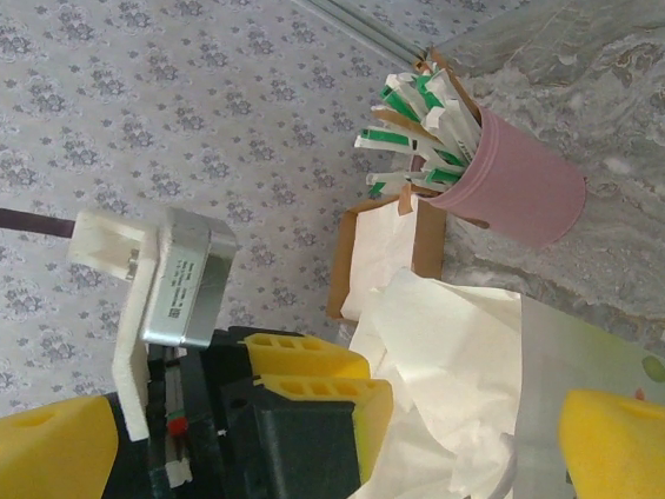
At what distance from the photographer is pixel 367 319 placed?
11.73 inches

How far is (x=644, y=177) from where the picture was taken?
0.435 metres

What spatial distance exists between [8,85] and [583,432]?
2.617 ft

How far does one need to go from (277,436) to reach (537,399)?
10.8 cm

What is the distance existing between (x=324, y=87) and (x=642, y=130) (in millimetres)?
549

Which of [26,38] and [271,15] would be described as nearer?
[26,38]

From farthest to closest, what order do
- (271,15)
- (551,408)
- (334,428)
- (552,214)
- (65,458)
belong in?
(271,15) > (552,214) > (551,408) > (334,428) > (65,458)

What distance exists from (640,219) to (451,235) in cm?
25.4

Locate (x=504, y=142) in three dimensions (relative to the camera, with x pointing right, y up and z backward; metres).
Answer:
(0.161, 0.100, -0.428)

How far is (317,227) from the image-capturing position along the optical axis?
2.850ft

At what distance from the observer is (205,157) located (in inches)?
30.20

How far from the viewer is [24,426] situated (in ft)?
0.253

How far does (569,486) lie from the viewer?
0.652 ft

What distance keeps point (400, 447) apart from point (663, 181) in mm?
345

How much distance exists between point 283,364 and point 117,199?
0.605 m

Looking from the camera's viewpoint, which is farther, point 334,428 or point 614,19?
point 614,19

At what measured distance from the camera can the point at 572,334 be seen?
21.5 cm

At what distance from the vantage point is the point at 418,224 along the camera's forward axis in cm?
63.7

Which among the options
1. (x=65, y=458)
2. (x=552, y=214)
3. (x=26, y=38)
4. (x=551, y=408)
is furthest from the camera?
(x=26, y=38)

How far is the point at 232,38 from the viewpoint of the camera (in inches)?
30.37

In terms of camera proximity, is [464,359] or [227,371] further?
[464,359]

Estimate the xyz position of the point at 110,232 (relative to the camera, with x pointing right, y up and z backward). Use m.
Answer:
(-0.084, 0.006, -0.172)

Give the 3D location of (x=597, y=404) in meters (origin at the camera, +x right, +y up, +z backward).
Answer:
(0.048, -0.028, -0.082)
